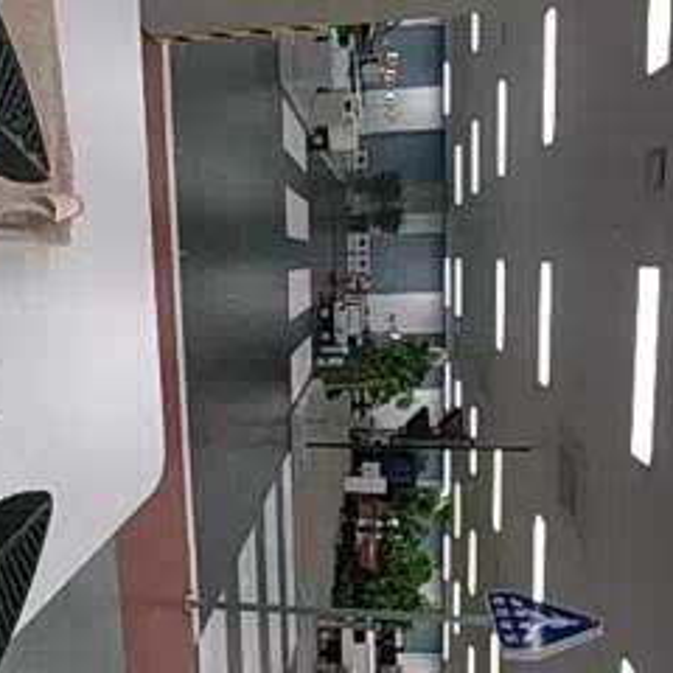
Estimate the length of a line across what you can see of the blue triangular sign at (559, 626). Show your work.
Physical size ~ 49.1 cm
Edges: (494, 626), (601, 626)
Size in the image = 601 - 494 = 107 px
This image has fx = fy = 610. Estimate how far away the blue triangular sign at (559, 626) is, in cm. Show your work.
Distance from the camera = focal length * physical size / size in the image = 610 * 49.1 / 107 = 279.9 cm
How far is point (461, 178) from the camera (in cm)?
1182.7
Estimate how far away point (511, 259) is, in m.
7.894
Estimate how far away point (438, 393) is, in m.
13.679
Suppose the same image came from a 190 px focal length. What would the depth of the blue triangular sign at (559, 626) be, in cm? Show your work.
Distance from the camera = focal length * physical size / size in the image = 190 * 49.1 / 107 = 87.2 cm
